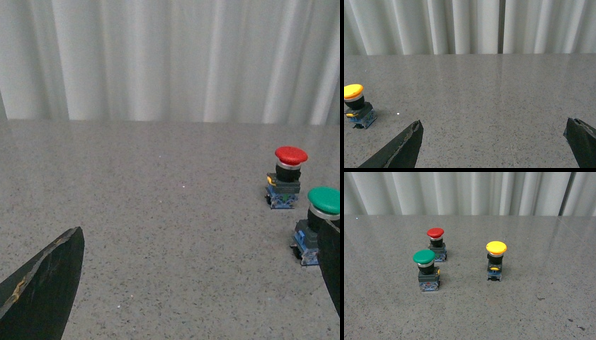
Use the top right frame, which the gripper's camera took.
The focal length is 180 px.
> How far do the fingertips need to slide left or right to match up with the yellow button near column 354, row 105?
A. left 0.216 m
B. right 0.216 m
A
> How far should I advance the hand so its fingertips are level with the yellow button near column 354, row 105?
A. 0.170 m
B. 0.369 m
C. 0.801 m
A
